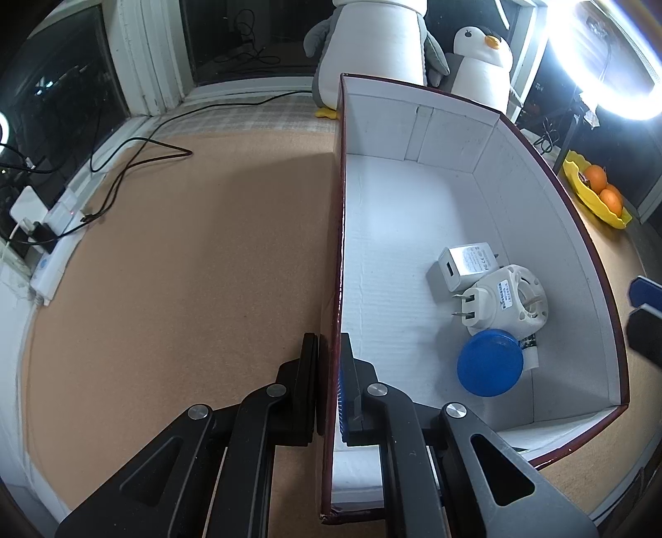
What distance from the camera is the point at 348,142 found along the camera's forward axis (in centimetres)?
27.1

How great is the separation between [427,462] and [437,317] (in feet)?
0.51

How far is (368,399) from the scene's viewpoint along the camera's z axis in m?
0.07

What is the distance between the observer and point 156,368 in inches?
6.20

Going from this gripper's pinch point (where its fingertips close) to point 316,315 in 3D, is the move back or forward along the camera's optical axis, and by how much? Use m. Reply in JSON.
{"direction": "forward", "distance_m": 0.056}

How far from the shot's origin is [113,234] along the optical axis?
22.0cm

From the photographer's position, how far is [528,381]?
15.7 cm

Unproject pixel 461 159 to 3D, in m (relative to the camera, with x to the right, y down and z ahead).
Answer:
(0.174, -0.149, 0.271)

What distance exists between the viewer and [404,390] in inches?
6.29

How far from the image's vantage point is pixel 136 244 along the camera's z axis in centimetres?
21.3

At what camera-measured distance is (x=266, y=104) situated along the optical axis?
0.37 meters

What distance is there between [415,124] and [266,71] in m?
0.36

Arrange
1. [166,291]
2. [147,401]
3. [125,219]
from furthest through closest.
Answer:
[125,219], [166,291], [147,401]

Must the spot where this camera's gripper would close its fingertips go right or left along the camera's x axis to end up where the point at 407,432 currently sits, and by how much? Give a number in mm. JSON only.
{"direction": "right", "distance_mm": 23}

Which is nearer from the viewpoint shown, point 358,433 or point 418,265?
point 358,433

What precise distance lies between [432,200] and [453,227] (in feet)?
0.13

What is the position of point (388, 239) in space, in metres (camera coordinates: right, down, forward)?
(0.055, -0.032, 0.222)

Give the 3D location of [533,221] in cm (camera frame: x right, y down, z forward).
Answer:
(19.3, -5.0, 17.6)

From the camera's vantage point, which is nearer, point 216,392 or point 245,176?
point 216,392

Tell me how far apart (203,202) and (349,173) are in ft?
0.53

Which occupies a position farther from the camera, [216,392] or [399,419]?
[216,392]

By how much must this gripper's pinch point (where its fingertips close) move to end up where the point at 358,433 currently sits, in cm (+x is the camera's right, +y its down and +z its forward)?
(1.0, 1.3, -6.5)

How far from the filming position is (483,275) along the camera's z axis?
18.3cm

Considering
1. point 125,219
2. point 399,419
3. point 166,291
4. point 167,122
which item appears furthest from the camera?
point 167,122

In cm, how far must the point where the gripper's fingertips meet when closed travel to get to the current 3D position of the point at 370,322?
6.3

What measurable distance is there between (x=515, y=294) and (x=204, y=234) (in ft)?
0.86

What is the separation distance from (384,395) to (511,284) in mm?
133
